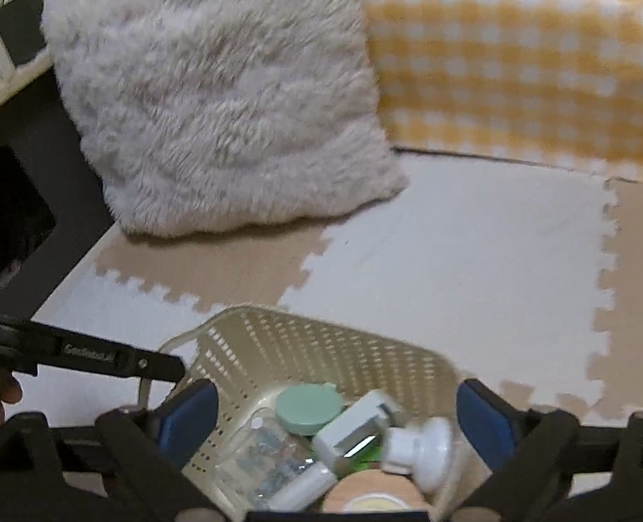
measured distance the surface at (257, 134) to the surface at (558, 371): 342 mm
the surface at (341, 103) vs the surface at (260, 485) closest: The surface at (260, 485)
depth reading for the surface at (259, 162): 458 mm
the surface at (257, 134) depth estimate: 440 mm
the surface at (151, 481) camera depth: 64 mm
